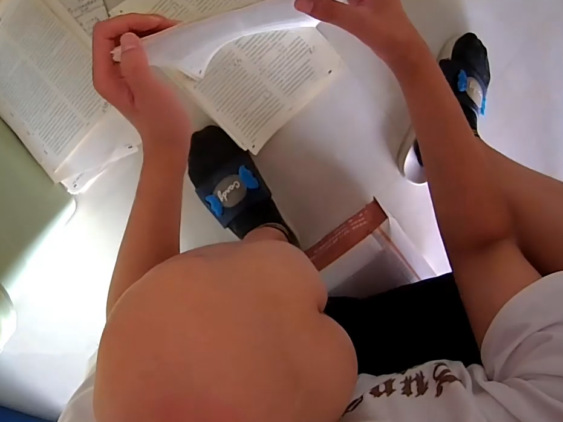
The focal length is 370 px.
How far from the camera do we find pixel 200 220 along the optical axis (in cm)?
67.4

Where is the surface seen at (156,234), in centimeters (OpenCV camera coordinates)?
(-12.6, 2.5, 36.2)

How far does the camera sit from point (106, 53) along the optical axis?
250mm

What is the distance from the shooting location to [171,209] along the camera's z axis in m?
0.367

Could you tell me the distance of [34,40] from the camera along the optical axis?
471 millimetres

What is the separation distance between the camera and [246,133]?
1.881 feet

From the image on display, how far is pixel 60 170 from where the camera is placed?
0.571 metres

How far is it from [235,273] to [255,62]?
1.390 ft

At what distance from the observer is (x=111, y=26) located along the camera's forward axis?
242 millimetres

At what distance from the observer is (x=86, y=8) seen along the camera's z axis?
0.469 meters

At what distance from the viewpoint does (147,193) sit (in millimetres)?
344

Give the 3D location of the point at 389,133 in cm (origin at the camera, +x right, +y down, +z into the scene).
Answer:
(19.5, -13.1, 62.9)

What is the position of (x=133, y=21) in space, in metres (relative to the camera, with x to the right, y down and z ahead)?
(-0.111, -0.148, 0.246)
